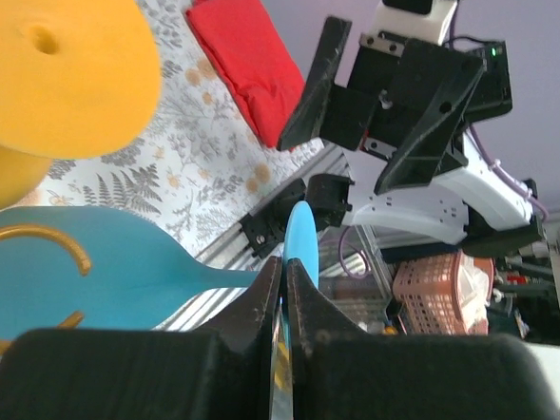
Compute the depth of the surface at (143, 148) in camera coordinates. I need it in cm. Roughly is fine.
About 51 cm from the camera.
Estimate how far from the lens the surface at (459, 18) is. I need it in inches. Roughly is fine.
26 in.
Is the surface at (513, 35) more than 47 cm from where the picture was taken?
Yes
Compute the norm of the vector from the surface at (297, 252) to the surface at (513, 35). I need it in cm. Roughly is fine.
Just about 70 cm.
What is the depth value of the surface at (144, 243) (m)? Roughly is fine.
Its depth is about 0.18 m.
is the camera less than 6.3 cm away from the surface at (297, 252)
No
